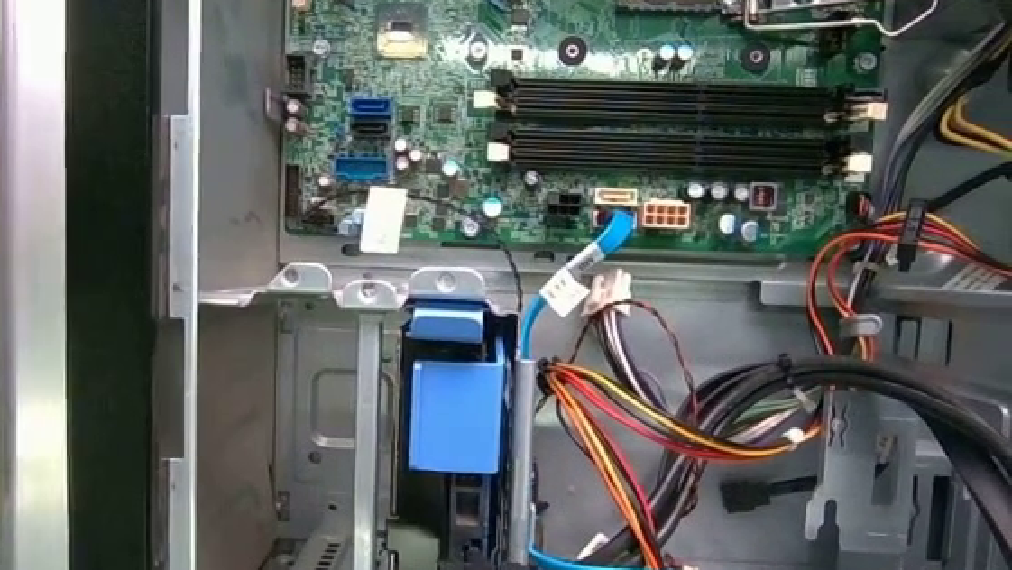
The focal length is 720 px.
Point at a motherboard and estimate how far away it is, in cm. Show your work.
Pixel: (520, 51)
Edge pixels: (286, 57), (880, 70)
Size in pixels = √((880 − 286)² + (70 − 57)²) = 594 px
Real size ≈ 24.3 cm
Distance from the camera = focal length × real size / size in pixels = 720 × 24.3 / 594 = 29.5 cm
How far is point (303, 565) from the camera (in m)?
0.287
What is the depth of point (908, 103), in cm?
29.6
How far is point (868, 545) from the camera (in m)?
0.261
